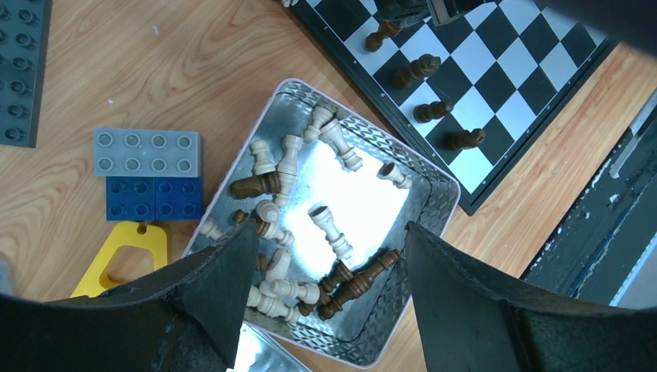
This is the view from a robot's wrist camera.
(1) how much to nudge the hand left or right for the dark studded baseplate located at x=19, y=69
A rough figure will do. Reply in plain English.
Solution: Best guess: 21 cm to the left.
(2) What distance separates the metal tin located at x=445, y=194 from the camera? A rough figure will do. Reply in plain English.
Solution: Roughly 30 cm from the viewpoint.
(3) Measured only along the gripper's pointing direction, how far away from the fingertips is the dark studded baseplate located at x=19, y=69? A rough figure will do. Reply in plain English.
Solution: It's 12 cm.
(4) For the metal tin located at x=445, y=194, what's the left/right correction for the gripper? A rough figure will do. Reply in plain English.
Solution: Best guess: 10 cm to the right.
